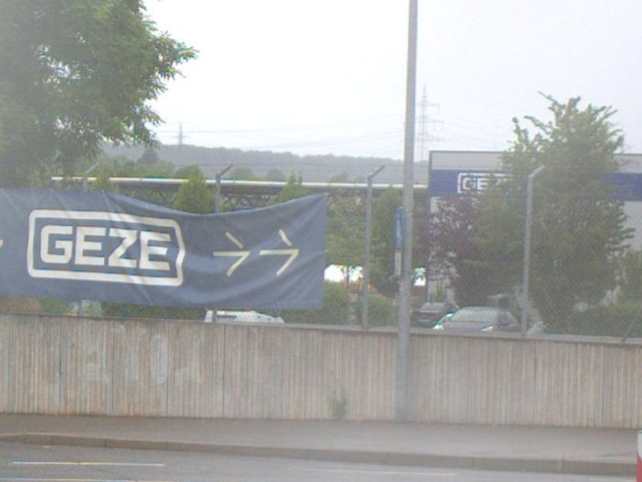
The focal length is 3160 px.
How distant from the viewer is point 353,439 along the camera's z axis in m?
35.4

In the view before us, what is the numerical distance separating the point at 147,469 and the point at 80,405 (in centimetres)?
1331

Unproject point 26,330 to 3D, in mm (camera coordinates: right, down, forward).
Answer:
(-4154, 1240, 44313)

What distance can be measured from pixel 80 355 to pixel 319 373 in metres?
4.26

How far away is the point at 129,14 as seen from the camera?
156 feet

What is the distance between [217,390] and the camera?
42.0 meters

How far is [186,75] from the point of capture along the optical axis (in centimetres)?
4937

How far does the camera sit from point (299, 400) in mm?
41159

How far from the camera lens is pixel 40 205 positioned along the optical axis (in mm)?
44387

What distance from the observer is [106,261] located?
43.5 metres

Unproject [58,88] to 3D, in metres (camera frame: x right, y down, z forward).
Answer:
(-4.22, -2.43, 50.68)

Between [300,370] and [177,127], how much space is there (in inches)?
379

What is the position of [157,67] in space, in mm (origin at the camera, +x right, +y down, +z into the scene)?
(-2566, -2686, 49363)

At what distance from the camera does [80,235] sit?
144ft

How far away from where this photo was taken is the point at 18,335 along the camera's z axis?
44.4m
